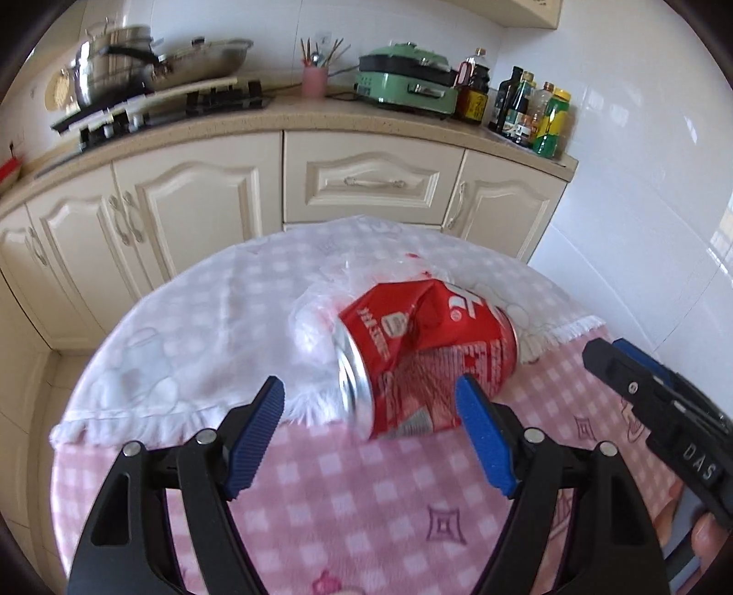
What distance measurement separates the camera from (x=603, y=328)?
0.835ft

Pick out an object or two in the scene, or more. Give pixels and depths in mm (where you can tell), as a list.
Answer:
- crushed red drink can [421,353]: 129 mm
- round table [348,504]: 123 mm
- crumpled clear plastic wrapper [330,302]

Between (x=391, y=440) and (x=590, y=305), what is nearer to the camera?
(x=391, y=440)

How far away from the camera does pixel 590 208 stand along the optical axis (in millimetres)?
612

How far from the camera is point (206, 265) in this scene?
23.0 cm

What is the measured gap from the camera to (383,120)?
0.476 m

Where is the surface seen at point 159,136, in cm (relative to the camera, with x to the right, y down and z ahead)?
(-41.6, -33.7, 36.5)

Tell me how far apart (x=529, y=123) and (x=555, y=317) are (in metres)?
0.722

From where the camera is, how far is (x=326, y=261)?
25.5 cm

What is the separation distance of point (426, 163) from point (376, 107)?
0.217 meters

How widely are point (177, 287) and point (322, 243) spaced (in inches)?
5.77

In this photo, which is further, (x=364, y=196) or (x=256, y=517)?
(x=364, y=196)

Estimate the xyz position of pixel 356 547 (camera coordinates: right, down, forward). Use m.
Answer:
(-0.007, 0.125, 0.106)

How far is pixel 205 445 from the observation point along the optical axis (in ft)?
0.217

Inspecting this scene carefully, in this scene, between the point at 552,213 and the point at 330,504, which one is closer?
the point at 330,504

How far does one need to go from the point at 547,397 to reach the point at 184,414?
259 mm

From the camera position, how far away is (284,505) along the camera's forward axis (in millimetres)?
117

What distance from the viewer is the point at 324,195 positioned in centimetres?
58.6
